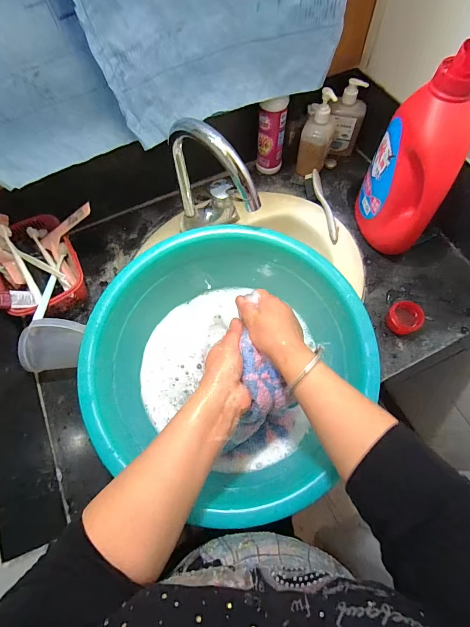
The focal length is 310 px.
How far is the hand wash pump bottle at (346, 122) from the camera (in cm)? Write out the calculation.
Edges: (351, 77), (344, 156)
Actual size: about 18.9 cm
Size in the image = sqrt((351 - 344)^2 + (156 - 77)^2) = 79 px
Distance = focal length * actual size / size in the image = 310 * 18.9 / 79 = 74.2 cm
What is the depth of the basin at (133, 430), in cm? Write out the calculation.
Edges: (76, 376), (381, 376)
Actual size: about 44.2 cm
Size in the image = 381 - 76 = 305 px
Distance = focal length * actual size / size in the image = 310 * 44.2 / 305 = 44.9 cm
